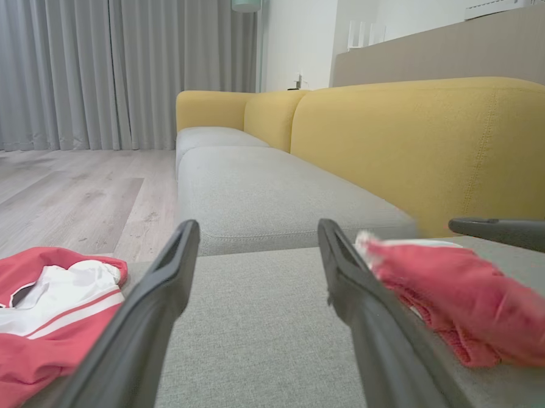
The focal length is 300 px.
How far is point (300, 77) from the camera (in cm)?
230.0
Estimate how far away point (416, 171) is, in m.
0.792
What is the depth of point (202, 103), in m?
2.745
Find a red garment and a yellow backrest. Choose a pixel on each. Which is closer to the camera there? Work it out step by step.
Red garment: pixel (492, 318), depth ≈ 23.6 cm
Yellow backrest: pixel (451, 146), depth ≈ 69.1 cm
Compare the depths: 23.6 < 69.1
Closer: red garment
